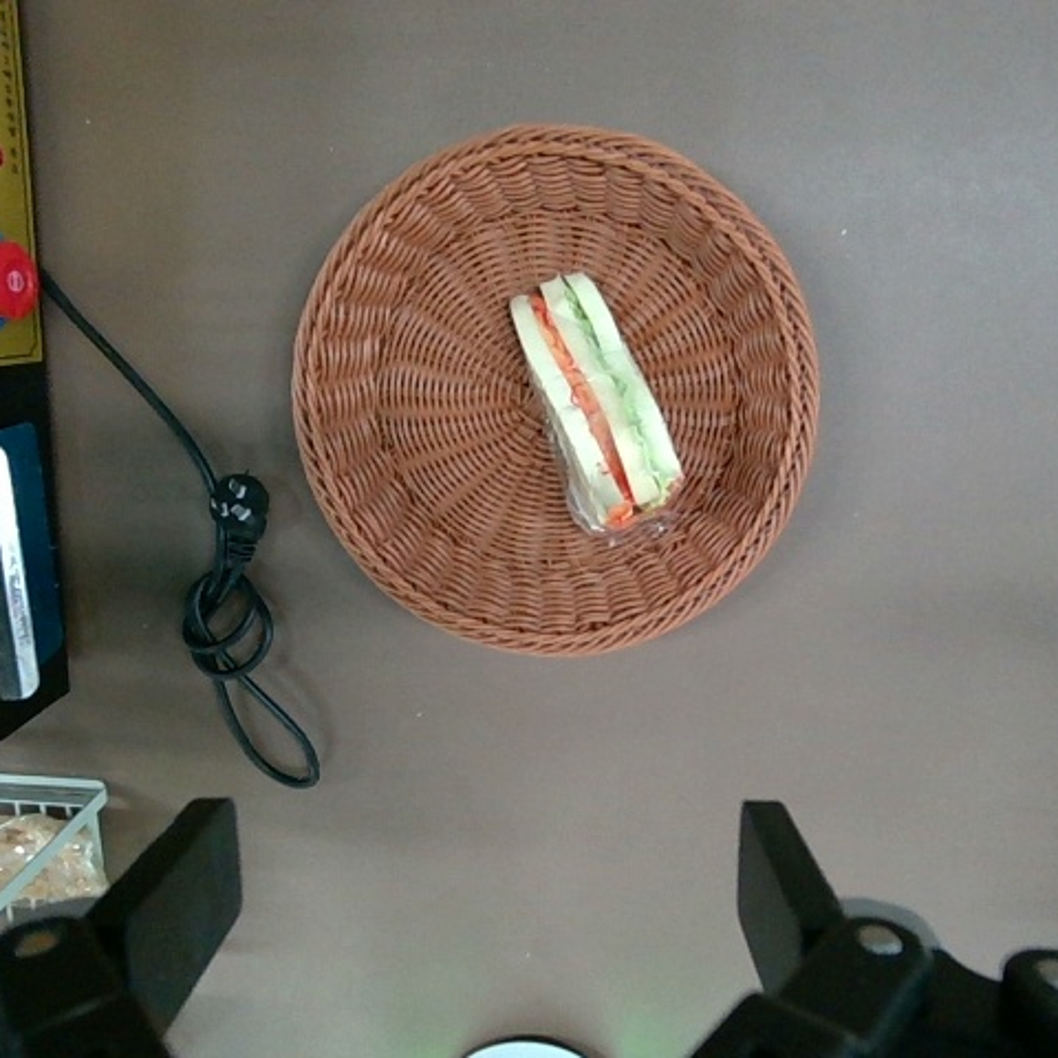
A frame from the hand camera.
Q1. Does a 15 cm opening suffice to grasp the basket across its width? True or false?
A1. false

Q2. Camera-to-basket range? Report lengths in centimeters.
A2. 52.4

